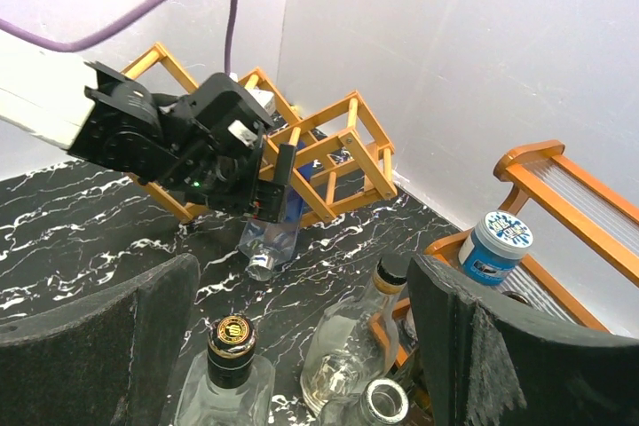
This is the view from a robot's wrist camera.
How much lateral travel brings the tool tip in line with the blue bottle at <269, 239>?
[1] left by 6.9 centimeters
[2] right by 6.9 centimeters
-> 1
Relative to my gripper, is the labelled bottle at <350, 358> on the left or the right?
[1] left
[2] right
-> 2
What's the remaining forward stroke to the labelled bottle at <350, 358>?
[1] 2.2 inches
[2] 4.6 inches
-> 1
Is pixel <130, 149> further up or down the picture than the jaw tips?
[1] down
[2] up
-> 2
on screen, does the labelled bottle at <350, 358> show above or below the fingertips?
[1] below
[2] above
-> 1
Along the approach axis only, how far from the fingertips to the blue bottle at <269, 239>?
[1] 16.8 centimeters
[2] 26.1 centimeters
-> 2
